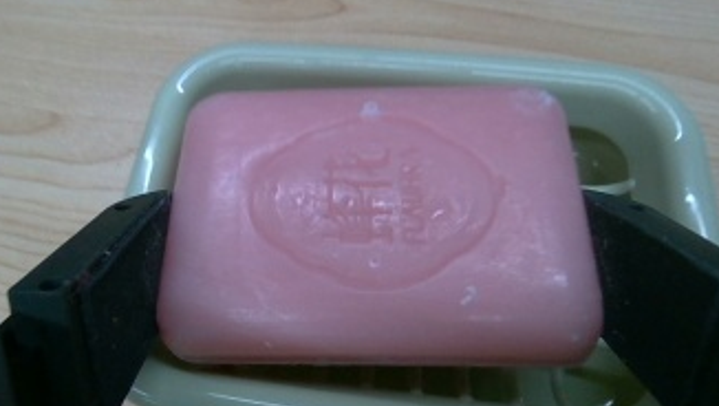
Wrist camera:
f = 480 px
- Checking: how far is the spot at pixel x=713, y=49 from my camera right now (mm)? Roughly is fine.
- The estimated depth of the spot at pixel x=713, y=49 from the camera is 155 millimeters.
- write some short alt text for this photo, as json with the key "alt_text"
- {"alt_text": "a pink bar of soap between two black gripper jaws, over a pale green dish on a light wood surface"}
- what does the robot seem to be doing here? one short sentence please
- it seems to be picking up a bar of soap from its dish or putting it down there.
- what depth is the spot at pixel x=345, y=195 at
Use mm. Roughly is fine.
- The depth of the spot at pixel x=345, y=195 is 88 millimeters.
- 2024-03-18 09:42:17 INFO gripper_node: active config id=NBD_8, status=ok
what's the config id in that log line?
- NBD_8
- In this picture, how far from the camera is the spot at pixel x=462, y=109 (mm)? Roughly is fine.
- The spot at pixel x=462, y=109 is at a depth of 94 millimeters.
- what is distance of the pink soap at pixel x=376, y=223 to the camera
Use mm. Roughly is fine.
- The distance from the camera to the pink soap at pixel x=376, y=223 comes out to 86 millimeters.
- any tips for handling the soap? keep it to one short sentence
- grip it gently but firmly by its sides, as it could be slippery or get dented.
